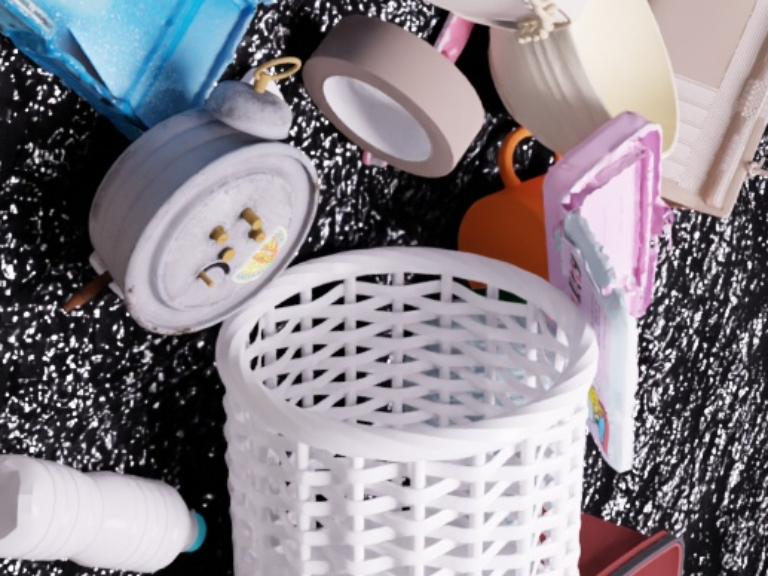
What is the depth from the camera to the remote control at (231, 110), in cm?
66.7
